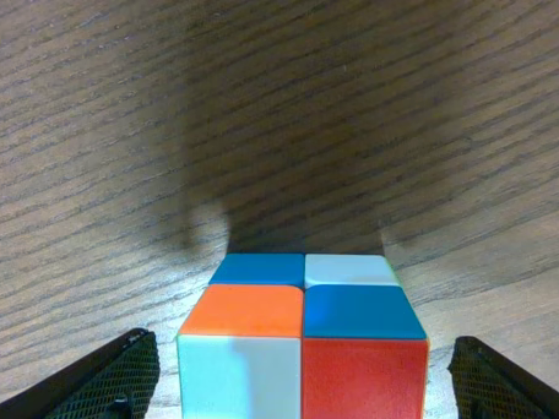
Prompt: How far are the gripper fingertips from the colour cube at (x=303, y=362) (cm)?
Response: 2.2 centimetres

